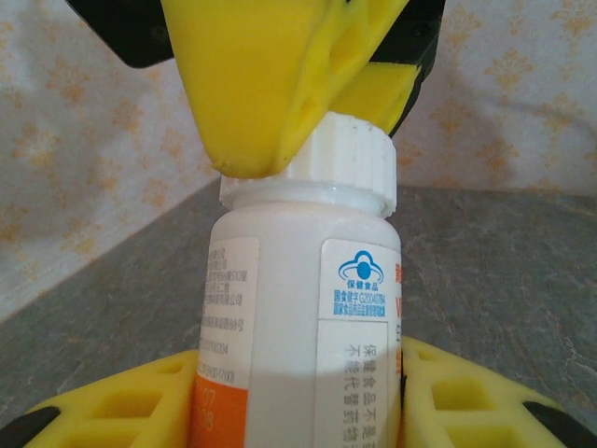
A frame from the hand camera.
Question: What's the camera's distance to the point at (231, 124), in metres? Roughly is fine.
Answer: around 0.07 metres

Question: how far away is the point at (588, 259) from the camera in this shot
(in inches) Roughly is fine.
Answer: around 15 inches

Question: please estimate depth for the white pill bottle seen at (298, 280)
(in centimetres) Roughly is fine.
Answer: around 6 centimetres

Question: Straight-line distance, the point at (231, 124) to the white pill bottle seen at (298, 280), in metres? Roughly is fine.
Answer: around 0.03 metres

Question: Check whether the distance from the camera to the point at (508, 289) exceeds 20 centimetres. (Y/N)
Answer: Y

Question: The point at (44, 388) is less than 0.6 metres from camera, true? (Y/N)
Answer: Y

